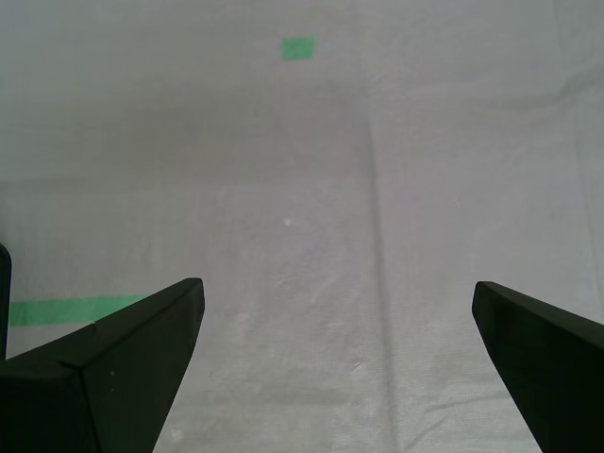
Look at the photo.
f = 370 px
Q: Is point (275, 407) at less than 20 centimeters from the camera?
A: No
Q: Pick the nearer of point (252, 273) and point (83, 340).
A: point (83, 340)
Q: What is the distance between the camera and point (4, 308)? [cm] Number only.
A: 27.4
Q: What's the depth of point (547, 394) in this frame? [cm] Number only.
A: 7.8
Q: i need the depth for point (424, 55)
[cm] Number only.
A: 31.8
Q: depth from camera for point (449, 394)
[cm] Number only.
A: 28.1
